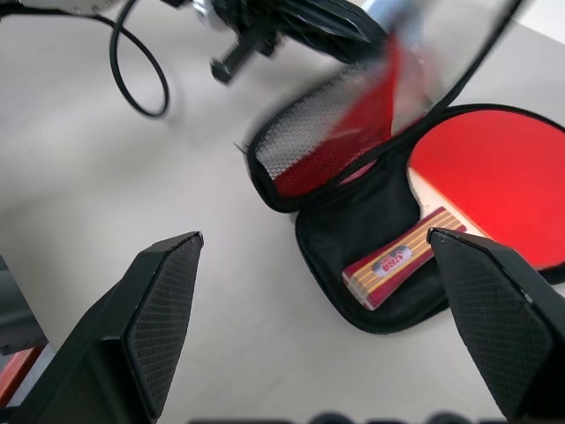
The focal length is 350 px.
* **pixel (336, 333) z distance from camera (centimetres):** 24.1
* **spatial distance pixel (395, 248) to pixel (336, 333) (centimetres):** 7.4
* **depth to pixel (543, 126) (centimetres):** 33.0
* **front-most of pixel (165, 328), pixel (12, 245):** pixel (165, 328)
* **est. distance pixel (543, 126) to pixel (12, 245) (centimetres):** 48.1
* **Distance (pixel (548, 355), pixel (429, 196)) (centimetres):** 24.1
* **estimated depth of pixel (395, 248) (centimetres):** 25.5
